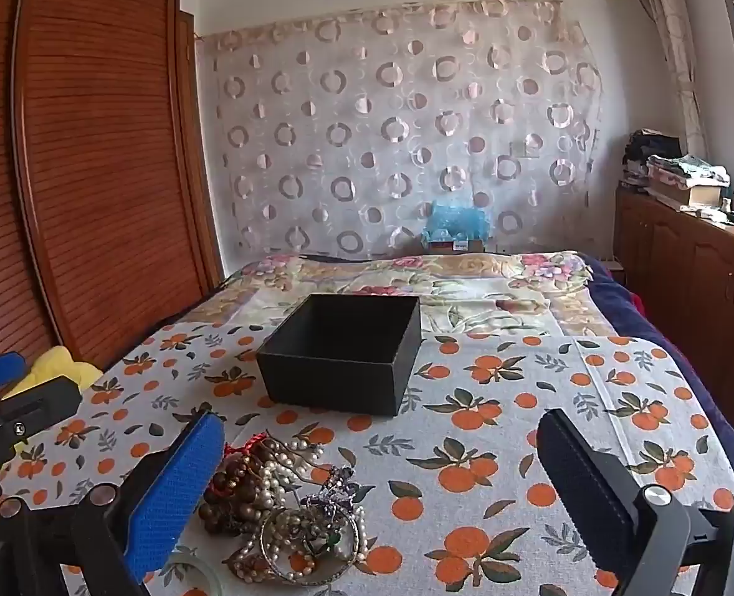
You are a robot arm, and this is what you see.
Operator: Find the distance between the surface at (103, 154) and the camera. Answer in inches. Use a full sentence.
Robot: The range from the camera to the surface at (103, 154) is 35.0 inches.
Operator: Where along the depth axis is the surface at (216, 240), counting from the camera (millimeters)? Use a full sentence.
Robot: The surface at (216, 240) appears at a camera distance of 2411 millimeters.
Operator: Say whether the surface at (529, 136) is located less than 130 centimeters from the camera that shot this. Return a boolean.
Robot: False
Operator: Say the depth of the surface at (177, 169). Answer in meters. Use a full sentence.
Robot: The distance from the camera to the surface at (177, 169) is 1.261 meters.
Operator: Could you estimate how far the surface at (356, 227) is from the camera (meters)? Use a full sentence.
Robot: The z-distance from the camera to the surface at (356, 227) is 2.260 meters.
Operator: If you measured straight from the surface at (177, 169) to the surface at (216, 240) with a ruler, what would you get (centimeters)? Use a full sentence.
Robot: The vector from the surface at (177, 169) to the surface at (216, 240) has a length of 119.1 centimeters.
